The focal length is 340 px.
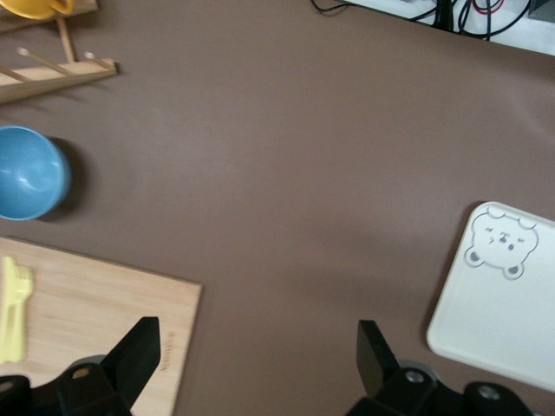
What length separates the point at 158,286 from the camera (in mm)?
531

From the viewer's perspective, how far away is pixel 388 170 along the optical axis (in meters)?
0.540

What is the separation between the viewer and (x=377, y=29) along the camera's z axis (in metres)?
0.526

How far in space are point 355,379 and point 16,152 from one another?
643 millimetres

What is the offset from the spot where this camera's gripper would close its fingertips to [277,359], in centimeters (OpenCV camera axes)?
(0.5, 18.2, 39.1)

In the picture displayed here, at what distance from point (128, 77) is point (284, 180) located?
11.53 inches

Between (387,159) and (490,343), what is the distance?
1.163 ft

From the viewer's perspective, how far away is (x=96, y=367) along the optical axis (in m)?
0.110

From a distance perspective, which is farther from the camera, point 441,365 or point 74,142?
point 441,365

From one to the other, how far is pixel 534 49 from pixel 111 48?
67.4 centimetres

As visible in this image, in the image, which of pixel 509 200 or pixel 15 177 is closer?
pixel 15 177

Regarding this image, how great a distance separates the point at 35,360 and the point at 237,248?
0.370 meters

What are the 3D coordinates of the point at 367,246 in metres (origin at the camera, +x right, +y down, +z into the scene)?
(0.142, 0.057, 0.547)

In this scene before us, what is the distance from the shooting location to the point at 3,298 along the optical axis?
52.6 cm

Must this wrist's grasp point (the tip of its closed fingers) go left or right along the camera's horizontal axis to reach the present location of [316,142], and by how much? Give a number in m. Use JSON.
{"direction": "right", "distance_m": 0.067}

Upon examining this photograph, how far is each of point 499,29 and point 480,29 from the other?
0.031 metres

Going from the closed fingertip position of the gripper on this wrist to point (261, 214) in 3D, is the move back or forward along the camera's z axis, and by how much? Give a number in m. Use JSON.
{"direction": "forward", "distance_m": 0.376}

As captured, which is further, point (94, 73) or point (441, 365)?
point (441, 365)

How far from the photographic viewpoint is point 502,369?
0.561 metres

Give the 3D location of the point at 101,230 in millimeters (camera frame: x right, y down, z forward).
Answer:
(-287, 31, 536)

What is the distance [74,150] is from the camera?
20.78 inches

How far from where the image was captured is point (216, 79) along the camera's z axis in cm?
52.5

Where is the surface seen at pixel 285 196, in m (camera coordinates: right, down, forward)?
(0.009, -0.025, 0.539)

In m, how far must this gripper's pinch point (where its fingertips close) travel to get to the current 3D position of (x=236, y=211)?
0.385

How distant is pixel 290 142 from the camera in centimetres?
53.4
